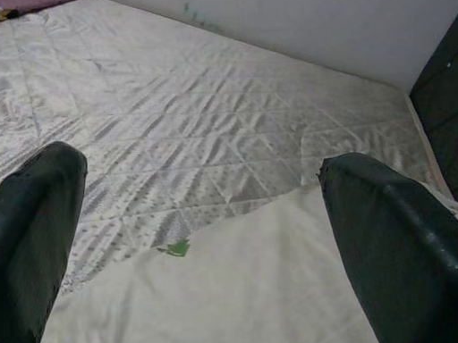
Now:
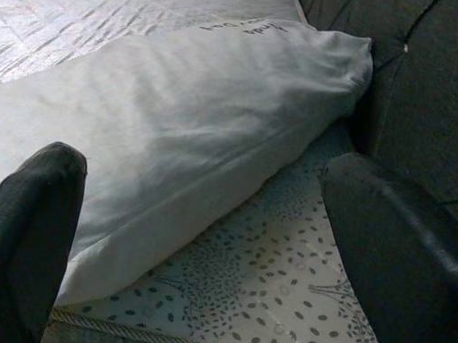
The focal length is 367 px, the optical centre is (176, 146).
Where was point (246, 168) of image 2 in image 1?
out of view
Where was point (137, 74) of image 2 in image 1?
[349, 340]
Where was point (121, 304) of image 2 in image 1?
out of view
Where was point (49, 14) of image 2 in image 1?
[152, 80]
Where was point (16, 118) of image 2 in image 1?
out of view
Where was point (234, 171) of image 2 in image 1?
out of view
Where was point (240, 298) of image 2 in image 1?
out of view
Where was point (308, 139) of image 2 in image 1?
out of view
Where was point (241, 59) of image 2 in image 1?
out of view
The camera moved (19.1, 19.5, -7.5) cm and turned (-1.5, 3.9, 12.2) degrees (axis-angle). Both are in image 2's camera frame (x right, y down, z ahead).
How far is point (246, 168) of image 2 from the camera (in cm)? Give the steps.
In image 1: out of view, so can't triangulate
Depth by eye ≈ 37.5 cm
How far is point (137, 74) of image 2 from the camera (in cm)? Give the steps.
In image 1: (349, 340)
Lens distortion: small
Corrected for the turn = (349, 340) rotated by (1.5, -3.9, -12.2) degrees = (352, 286)
Shift in x = 352 − 137 = 215 px
Pixels from centre = 352 − 176 = 176 px
Depth = (focal length × move right − pixels from centre × move ahead) ÷ shift = (367 × 19.1 − 176 × (-7.5)) ÷ 215 = (7009.7 − (-1320)) ÷ 215 = 8329.7 ÷ 215 = 38.7 cm
